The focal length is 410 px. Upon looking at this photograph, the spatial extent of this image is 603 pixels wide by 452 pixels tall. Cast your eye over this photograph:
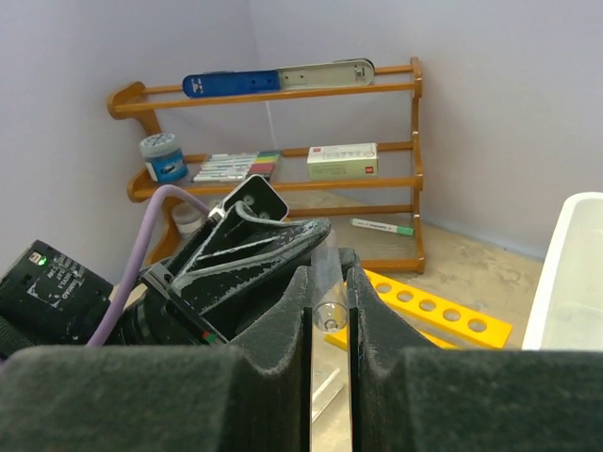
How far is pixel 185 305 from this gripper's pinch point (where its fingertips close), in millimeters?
89

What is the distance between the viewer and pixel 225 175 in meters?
0.701

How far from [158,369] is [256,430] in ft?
0.041

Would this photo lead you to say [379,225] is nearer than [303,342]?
No

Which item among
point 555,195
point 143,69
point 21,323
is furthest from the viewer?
point 143,69

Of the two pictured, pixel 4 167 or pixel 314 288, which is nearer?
pixel 314 288

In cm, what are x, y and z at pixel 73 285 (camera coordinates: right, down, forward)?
(-13.8, 3.6, 25.8)

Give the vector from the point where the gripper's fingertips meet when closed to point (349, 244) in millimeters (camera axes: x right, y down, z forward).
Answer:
(79, 17, 610)

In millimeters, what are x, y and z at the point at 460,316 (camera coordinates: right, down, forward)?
(191, 109, 473)

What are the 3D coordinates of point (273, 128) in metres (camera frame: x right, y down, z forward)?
(-0.064, -0.234, 0.991)

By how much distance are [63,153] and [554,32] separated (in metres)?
0.737

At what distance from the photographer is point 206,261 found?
22.0 centimetres

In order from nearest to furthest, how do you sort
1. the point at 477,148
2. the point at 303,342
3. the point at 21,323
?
the point at 303,342 < the point at 21,323 < the point at 477,148

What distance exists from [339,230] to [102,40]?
0.508m

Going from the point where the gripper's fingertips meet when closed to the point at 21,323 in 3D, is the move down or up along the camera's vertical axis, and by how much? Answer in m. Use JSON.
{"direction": "down", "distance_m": 0.037}

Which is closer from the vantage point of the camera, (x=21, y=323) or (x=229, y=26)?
(x=21, y=323)

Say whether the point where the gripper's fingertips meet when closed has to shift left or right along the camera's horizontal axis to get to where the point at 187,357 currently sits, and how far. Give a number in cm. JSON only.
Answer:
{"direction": "left", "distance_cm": 2.1}

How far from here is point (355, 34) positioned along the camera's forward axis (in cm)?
69.9

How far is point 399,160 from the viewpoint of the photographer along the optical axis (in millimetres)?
723

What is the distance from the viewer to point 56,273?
254 mm

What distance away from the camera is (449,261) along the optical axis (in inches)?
26.87

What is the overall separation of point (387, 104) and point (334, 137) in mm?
162

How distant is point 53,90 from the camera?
64.3 centimetres

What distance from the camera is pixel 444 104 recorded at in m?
0.650

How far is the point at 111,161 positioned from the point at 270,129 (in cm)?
38.3

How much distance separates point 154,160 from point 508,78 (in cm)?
57.5

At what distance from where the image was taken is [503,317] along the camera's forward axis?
1.864ft
